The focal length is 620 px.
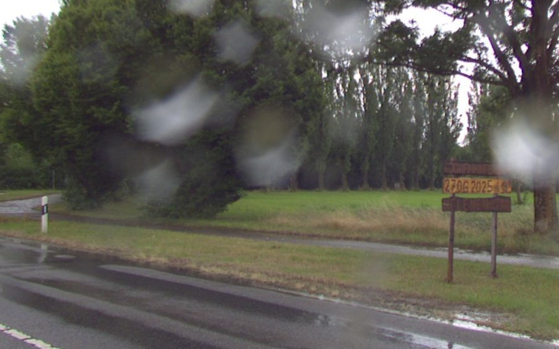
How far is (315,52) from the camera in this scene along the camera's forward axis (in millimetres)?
16854

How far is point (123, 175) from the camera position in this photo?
1060 inches

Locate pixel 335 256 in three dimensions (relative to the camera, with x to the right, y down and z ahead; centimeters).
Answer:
(110, 155, 1201)

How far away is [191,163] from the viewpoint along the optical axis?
21176 mm

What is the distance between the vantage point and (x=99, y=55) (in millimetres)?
22869

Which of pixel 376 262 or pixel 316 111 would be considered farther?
pixel 316 111

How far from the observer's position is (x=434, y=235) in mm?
16179

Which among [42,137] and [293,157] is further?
[42,137]

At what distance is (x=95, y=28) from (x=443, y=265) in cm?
1478

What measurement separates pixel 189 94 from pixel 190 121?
0.92 meters

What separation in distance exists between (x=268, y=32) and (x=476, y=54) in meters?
7.14

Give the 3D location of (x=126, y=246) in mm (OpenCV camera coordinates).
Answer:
(-3319, 1516, 13647)

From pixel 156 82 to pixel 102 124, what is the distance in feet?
9.61

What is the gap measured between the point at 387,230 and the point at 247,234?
13.3 feet

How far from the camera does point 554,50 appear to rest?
14.8 metres

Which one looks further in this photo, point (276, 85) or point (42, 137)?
point (42, 137)

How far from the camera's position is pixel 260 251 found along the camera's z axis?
12.8m

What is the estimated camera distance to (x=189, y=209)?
890 inches

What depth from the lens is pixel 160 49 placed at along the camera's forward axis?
20537 mm

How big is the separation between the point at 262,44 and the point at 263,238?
7607 mm

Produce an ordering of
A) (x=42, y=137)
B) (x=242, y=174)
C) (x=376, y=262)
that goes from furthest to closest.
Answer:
1. (x=42, y=137)
2. (x=242, y=174)
3. (x=376, y=262)

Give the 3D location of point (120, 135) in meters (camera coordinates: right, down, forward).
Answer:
(-6.06, -1.46, 23.97)

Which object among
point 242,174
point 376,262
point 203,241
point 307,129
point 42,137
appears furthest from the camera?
point 42,137
